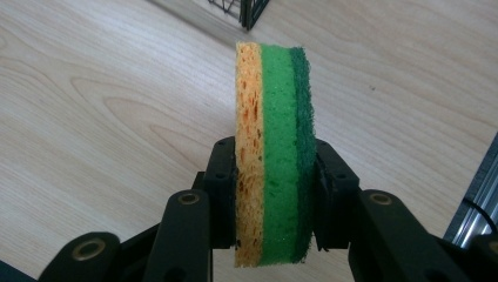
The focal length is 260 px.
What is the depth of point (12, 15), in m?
0.184
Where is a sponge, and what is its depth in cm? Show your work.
Position in the image: (275, 150)
Opposite edges: (275, 46), (275, 263)
Size in the image = 263 - 46 = 217 px
Physical size ≈ 7.5 cm
Depth = focal length * physical size / size in the image = 260 * 7.5 / 217 = 9.0 cm
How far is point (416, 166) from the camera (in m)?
0.188
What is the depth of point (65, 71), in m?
0.184
